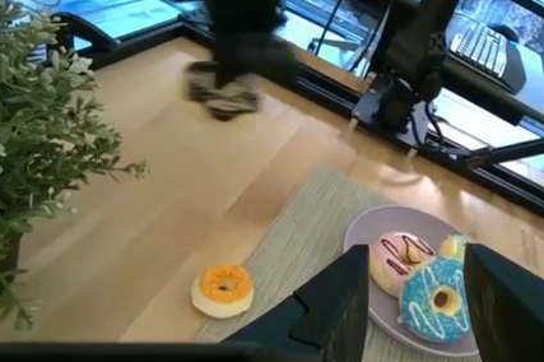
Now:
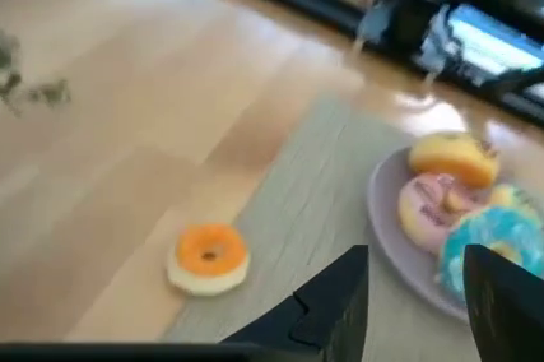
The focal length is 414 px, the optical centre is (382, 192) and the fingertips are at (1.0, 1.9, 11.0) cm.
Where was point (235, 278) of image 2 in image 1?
[243, 306]
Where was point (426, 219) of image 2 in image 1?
[391, 269]
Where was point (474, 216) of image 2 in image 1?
[424, 265]
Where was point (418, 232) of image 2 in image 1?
[384, 280]
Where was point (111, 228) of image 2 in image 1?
[151, 264]
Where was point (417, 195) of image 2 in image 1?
[384, 249]
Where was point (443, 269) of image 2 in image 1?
[404, 311]
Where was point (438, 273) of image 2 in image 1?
[401, 315]
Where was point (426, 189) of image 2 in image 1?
[394, 244]
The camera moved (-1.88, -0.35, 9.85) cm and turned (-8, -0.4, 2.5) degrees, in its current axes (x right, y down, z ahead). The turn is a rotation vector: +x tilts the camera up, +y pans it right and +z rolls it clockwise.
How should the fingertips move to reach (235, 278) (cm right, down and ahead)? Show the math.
Match in image 1: (243, 306)
Lens distortion: small
Corrected for the turn = (243, 306) rotated by (8, 0.4, -2.5) degrees = (254, 251)
Parallax in y = 251 - 278 = -27 px
Pixels from centre = 251 - 192 = 59 px
Depth = (focal length * move down - pixels from centre * move ahead) / parallax = (414 * (-0.35) - 59 * 9.85) / (-27) = (-144.9 - 581.15) / (-27) = -726.05 / (-27) = 26.9 cm
Right of the camera = (x - centre x) * depth / focal length = (235 - 382) * 26.9 / 414 = -9.6 cm
Down from the camera = (y - centre y) * depth / focal length = (278 - 192) * 26.9 / 414 = 5.6 cm
Offset = (right, down, depth) - fingertips = (-9.6, 5.6, 26.9) - (1.0, 1.9, 11.0) = (-10.6, 3.7, 15.9) cm
Would the fingertips close on that exact spot? no
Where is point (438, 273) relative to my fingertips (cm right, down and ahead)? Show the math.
Match in image 1: (401, 315)
Lens distortion: small
Corrected for the turn = (401, 315) rotated by (8, 0.4, -2.5) degrees = (407, 253)
Parallax in x = 407 - 438 = -31 px
Pixels from centre = 407 - 382 = 25 px
Depth = (focal length * move right - pixels from centre * move ahead) / parallax = (414 * (-1.88) - 25 * 9.85) / (-31) = (-778.32 - 246.25) / (-31) = -1024.57 / (-31) = 33.1 cm
Right of the camera = (x - centre x) * depth / focal length = (438 - 382) * 33.1 / 414 = 4.5 cm
Down from the camera = (y - centre y) * depth / focal length = (273 - 192) * 33.1 / 414 = 6.5 cm
Offset = (right, down, depth) - fingertips = (4.5, 6.5, 33.1) - (1.0, 1.9, 11.0) = (3.5, 4.6, 22.1) cm
Would the fingertips close on that exact spot? no
